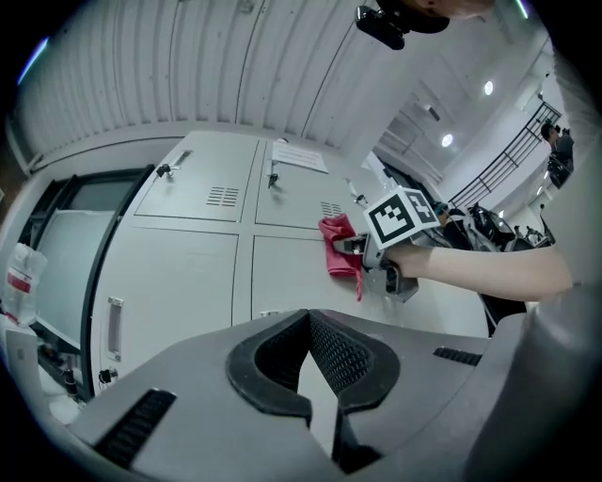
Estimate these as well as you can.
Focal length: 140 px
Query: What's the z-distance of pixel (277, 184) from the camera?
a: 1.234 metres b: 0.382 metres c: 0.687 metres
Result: b
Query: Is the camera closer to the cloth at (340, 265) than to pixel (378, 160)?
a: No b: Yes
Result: b
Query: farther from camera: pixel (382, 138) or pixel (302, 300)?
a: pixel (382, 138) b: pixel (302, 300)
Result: a
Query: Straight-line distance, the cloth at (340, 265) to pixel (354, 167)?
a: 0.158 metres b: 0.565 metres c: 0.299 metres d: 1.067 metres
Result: b
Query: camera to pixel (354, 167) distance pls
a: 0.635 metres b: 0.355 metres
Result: a
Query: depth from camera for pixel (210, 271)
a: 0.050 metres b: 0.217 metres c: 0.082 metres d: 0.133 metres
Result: b
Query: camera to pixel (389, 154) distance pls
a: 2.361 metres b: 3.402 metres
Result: b
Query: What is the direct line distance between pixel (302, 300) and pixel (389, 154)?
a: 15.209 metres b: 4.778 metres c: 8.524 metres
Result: b
